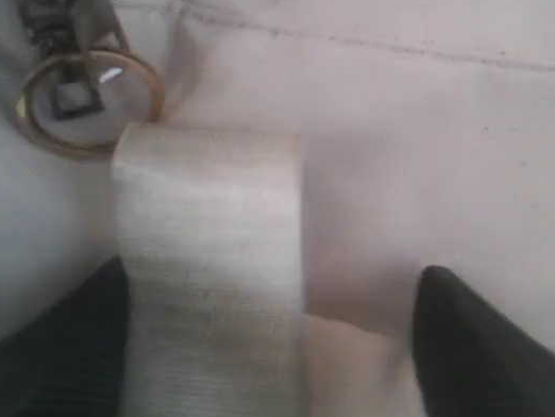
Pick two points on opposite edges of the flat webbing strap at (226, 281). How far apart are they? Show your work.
True size ≈ 3.5 cm
Edge pixels: (129, 284), (303, 280)
Apparent size = sqrt((303 - 129)^2 + (284 - 280)^2) = 174 px
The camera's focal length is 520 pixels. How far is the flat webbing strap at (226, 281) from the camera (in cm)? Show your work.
Distance = focal length * true size / apparent size = 520 * 3.5 / 174 = 10.5 cm
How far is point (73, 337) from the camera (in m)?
0.08
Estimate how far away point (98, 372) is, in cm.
9.4
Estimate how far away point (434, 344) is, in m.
0.11
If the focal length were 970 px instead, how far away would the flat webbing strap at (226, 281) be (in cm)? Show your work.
Distance = focal length * true size / apparent size = 970 * 3.5 / 174 = 19.5 cm
